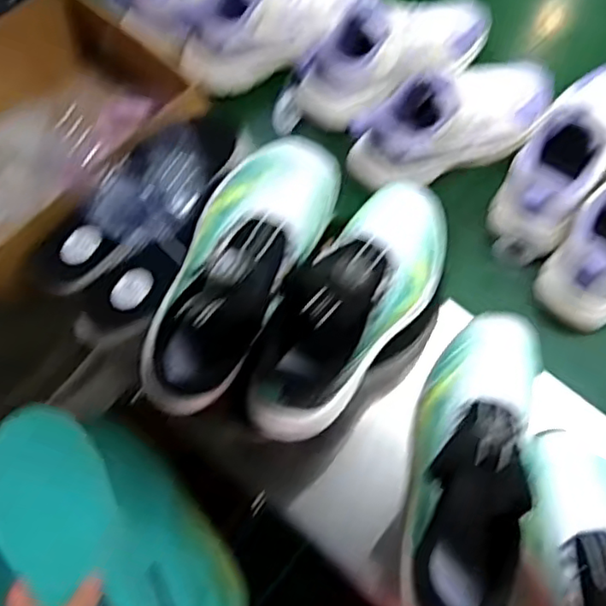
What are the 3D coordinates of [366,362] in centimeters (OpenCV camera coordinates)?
(5.3, 4.6, 49.4)

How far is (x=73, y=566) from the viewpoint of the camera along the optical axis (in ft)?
1.794

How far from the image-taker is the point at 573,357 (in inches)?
24.99

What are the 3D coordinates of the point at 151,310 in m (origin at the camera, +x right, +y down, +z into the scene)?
(-0.116, 0.003, 0.517)

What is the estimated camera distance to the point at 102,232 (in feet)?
1.811

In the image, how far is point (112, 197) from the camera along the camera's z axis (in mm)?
557

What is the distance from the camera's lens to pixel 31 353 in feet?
3.919

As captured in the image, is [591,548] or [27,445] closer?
[591,548]

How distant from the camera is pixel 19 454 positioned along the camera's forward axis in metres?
0.575

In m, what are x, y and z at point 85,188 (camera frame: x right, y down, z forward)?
(-0.182, -0.102, 0.560)

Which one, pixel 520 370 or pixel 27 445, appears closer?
pixel 520 370

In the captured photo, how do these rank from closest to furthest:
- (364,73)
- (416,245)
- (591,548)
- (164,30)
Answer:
(591,548) → (416,245) → (364,73) → (164,30)

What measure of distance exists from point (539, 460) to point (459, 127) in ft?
1.079

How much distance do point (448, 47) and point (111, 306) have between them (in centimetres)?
45.4

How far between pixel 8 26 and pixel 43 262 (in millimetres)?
266

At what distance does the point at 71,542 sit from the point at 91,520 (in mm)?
22

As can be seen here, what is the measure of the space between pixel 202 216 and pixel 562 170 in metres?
0.335

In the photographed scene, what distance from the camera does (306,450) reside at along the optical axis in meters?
0.651

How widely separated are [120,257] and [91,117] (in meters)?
0.202

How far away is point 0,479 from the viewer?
1.838 feet

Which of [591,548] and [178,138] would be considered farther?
[178,138]

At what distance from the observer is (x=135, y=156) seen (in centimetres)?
57.6

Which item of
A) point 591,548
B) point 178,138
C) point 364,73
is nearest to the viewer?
point 591,548
